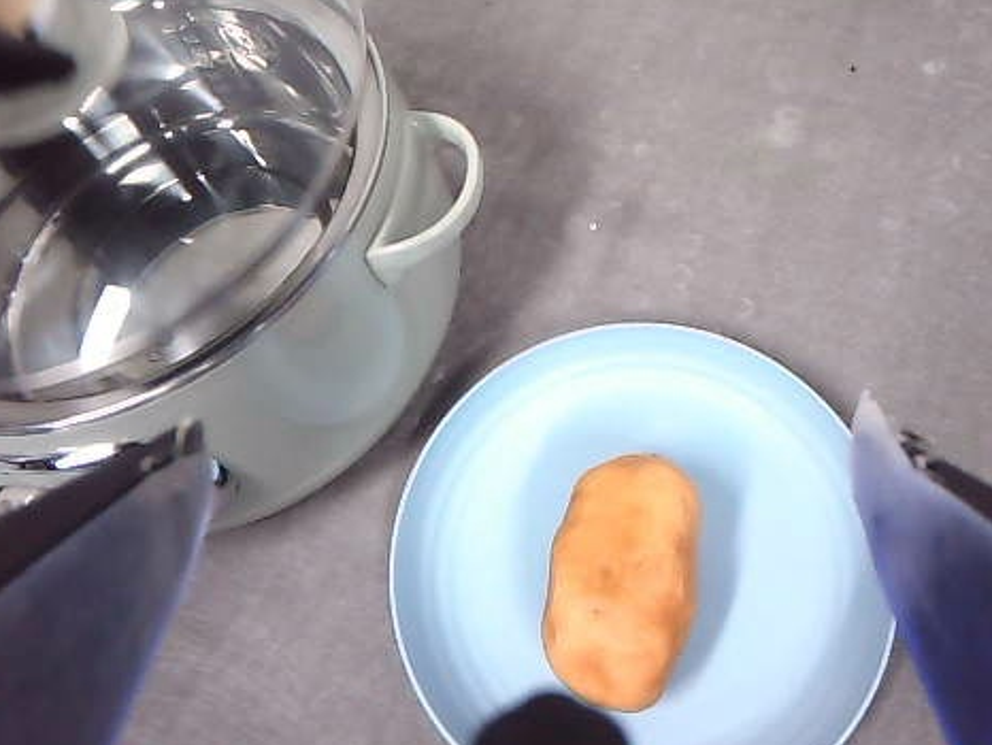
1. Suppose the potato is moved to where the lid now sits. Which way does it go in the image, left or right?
left
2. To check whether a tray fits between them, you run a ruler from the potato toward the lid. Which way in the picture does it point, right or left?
left
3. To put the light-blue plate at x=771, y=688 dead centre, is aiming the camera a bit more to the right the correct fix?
yes
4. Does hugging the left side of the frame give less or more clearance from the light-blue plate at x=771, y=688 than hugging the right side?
more
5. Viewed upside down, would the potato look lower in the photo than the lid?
no
